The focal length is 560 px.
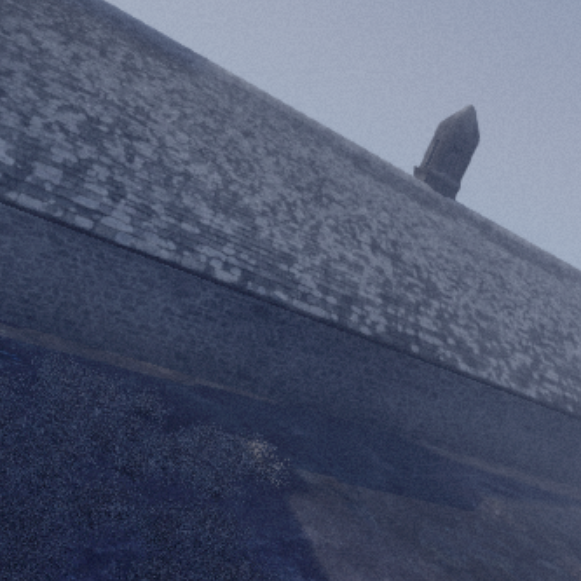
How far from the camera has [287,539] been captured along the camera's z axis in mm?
9998

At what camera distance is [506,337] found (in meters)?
21.3

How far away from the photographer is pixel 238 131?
19.5 m

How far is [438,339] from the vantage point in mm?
19084

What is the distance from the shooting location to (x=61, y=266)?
14807 millimetres

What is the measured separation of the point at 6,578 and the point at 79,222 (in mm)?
9533

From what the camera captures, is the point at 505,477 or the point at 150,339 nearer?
the point at 150,339

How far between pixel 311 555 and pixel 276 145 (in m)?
14.3

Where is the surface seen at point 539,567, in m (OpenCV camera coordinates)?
(6.14, 6.79, 12.95)

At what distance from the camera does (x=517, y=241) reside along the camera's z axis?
1020 inches

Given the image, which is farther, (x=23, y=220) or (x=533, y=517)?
(x=533, y=517)

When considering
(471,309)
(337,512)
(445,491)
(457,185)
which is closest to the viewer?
(337,512)

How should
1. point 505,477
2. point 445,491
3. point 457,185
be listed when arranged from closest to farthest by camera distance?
point 445,491 → point 505,477 → point 457,185

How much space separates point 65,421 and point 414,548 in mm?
7317

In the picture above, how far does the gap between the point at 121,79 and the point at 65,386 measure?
10314 millimetres

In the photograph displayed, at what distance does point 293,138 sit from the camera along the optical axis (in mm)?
21026

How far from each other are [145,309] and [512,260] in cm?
1710

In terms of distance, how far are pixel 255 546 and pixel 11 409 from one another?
4663 millimetres

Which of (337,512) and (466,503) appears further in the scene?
(466,503)

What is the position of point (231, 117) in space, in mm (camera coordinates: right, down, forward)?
(-1904, -5948, 19681)

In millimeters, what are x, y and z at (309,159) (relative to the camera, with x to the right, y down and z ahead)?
(836, -4857, 20820)

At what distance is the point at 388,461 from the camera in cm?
1596

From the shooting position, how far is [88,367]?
1403 centimetres
